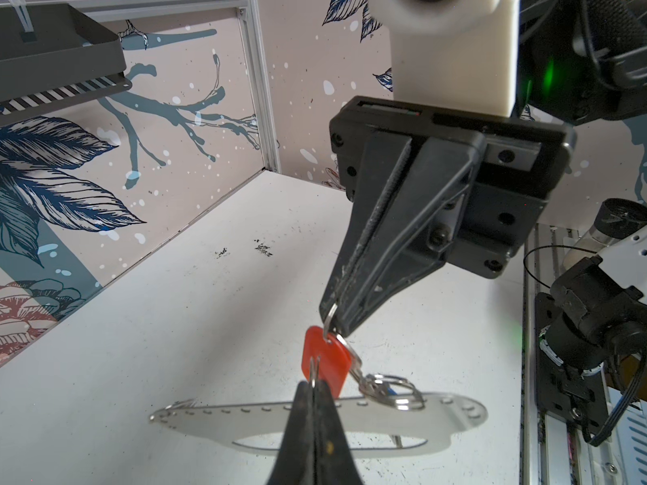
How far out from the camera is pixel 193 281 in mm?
542

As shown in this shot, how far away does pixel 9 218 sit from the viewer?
416 millimetres

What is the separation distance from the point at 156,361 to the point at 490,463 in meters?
0.47

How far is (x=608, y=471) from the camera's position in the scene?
32.6cm

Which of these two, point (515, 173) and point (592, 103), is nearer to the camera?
point (515, 173)

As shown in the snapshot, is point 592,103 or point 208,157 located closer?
point 592,103

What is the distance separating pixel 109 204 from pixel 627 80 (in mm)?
714

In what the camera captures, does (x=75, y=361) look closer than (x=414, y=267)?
No

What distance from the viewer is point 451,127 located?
0.12m

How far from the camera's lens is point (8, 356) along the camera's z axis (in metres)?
0.45

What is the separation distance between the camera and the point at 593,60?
0.493 ft

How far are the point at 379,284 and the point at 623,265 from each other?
1.170 feet

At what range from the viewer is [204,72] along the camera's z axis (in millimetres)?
633

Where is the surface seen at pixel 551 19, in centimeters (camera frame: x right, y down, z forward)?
(12.8, -11.8, 15.8)

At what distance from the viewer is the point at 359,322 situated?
0.374 ft

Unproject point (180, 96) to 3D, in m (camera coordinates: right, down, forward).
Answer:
(-0.327, -0.312, 0.601)

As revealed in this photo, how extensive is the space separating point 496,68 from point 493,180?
4.3 cm

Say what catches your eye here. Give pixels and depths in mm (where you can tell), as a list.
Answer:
- red tag [323,357]
- keyring [408,403]
- keys [386,388]: 105 mm
